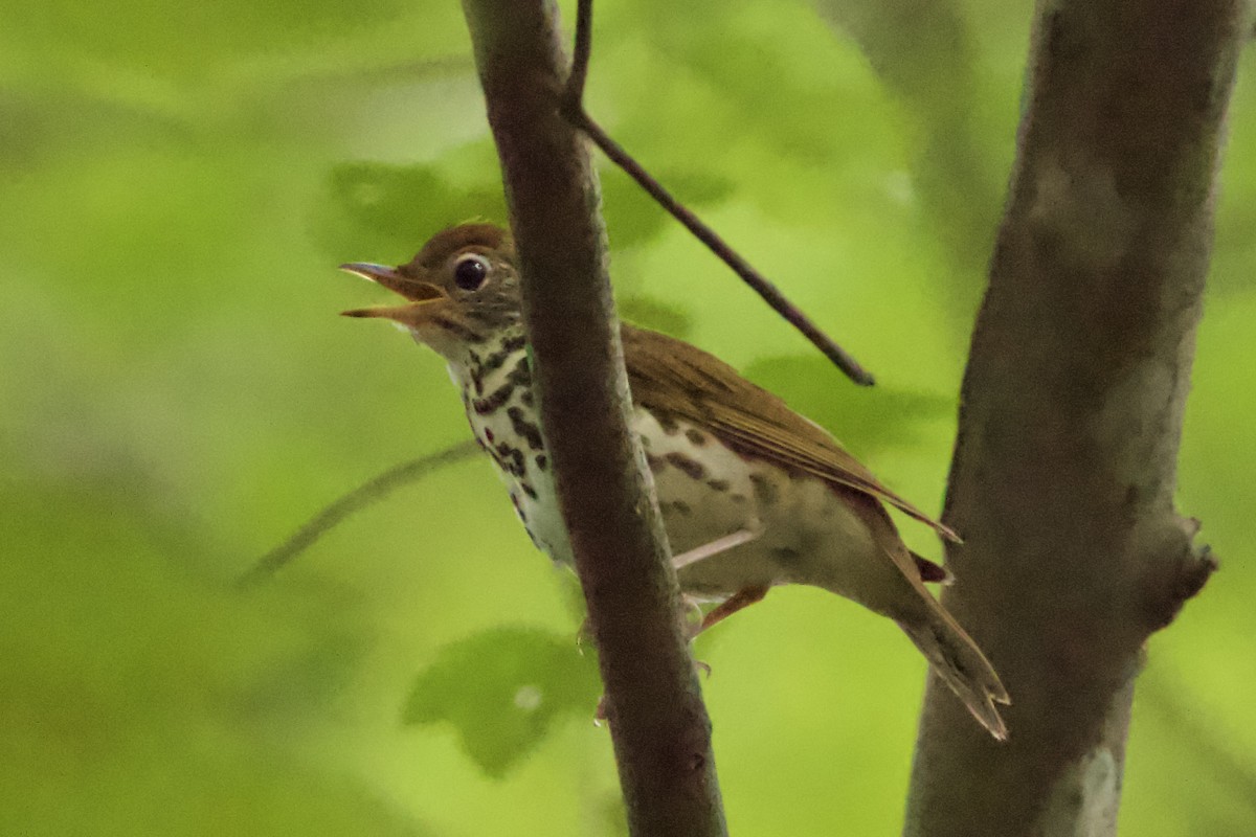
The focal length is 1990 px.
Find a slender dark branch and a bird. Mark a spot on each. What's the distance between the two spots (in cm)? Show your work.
Slender dark branch: at (348, 510), depth ~ 56.2 cm
Bird: at (697, 459), depth ~ 47.3 cm
Offset across the image ~ 9.7 cm
Depth offset = 56.2 - 47.3 = 8.9 cm
Straight-line distance = sqrt(offset across the image**2 + depth offset**2) = sqrt(9.7**2 + 8.9**2) = 13.2 cm
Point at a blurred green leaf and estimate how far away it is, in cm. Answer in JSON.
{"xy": [849, 402], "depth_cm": 53.4}
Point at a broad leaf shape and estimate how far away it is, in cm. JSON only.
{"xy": [505, 691], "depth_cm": 53.0}
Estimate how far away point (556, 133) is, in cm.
35.0
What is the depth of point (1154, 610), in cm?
46.8
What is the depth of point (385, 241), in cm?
52.4
